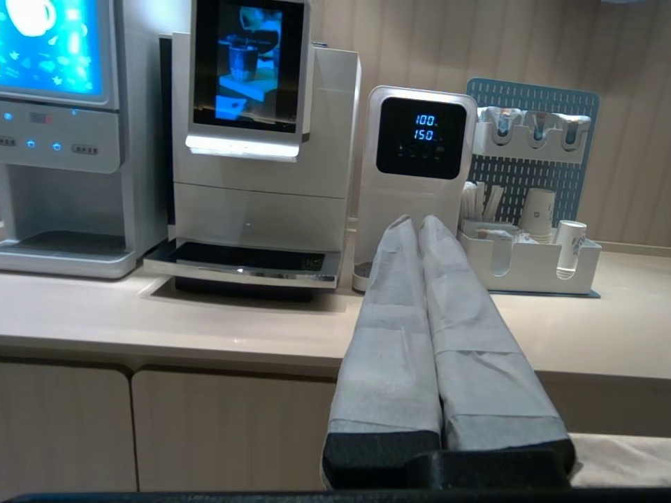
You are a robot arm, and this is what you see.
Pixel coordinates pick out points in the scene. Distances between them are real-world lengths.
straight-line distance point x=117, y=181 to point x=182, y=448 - 49.2 cm
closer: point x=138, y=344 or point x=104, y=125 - Point x=138, y=344
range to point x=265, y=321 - 68.3 cm
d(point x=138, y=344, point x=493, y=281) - 60.2 cm
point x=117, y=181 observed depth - 87.0 cm
